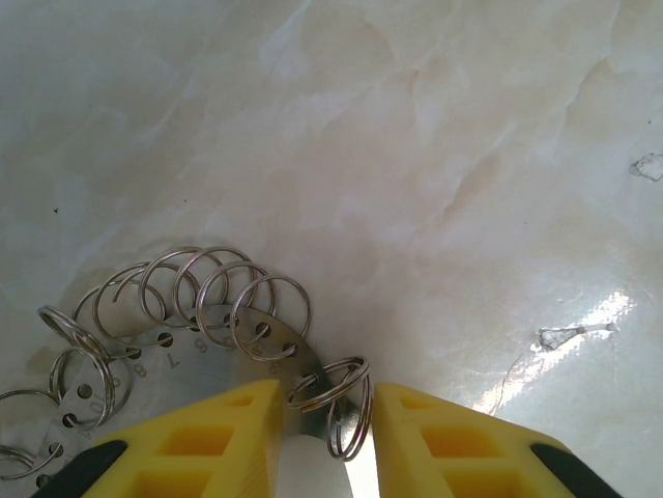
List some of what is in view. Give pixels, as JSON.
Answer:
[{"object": "keyring", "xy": [207, 358]}]

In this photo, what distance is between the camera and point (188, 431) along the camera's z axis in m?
0.07

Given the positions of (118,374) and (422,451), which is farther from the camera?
(118,374)

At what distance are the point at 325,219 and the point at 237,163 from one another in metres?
0.03

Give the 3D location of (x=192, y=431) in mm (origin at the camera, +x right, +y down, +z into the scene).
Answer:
(-24, 32, 73)

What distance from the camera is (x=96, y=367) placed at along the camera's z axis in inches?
4.48

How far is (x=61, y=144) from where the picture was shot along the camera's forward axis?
11.4 cm

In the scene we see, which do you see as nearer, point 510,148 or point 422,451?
point 422,451

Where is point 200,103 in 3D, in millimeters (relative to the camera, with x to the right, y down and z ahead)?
(-34, -41, 112)

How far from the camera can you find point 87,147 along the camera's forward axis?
0.11 metres

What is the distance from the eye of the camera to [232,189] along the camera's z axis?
0.368ft

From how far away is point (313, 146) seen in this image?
0.11 meters

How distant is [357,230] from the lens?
11.1cm

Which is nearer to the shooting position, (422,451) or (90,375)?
(422,451)

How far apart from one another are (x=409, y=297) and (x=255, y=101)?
68mm

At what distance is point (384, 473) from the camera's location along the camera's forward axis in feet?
0.27

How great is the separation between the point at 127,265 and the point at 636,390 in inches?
5.65

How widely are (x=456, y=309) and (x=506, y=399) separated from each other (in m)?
0.03
